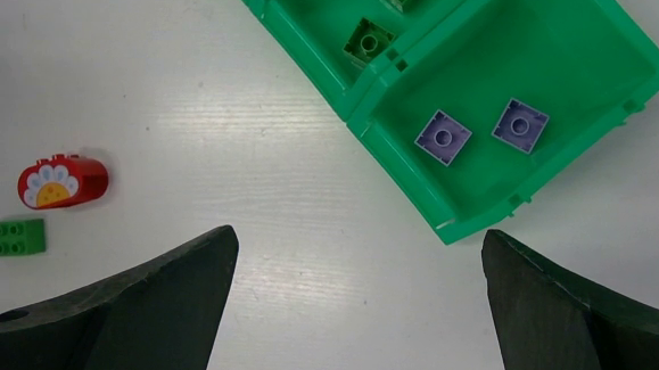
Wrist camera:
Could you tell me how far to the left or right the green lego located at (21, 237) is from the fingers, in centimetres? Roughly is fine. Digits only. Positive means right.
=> -31
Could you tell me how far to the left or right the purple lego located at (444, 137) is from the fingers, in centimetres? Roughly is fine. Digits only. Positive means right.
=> 6
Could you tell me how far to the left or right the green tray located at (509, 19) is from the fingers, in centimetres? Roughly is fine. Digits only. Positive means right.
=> 11
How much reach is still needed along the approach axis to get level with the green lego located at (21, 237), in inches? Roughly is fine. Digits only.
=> 5
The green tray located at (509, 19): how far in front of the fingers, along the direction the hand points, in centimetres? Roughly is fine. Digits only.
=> 23
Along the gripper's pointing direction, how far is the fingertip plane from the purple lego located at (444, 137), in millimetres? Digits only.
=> 165
